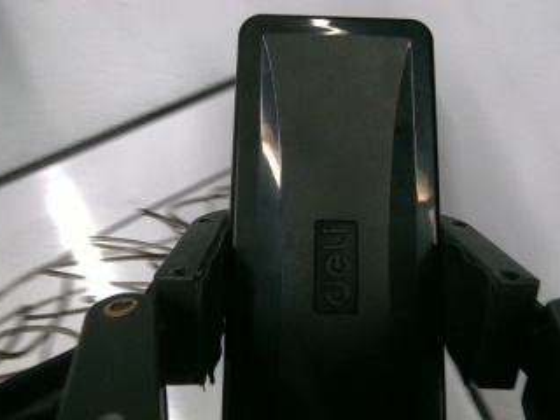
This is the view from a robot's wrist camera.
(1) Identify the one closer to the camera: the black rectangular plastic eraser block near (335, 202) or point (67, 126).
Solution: the black rectangular plastic eraser block near (335, 202)
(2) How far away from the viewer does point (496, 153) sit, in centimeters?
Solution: 12.8 centimeters
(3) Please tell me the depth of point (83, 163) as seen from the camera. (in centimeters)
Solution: 11.8 centimeters
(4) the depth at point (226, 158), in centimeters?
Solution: 12.0 centimeters
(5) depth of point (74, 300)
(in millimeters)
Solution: 112 millimeters
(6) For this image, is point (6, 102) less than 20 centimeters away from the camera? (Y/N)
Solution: Y
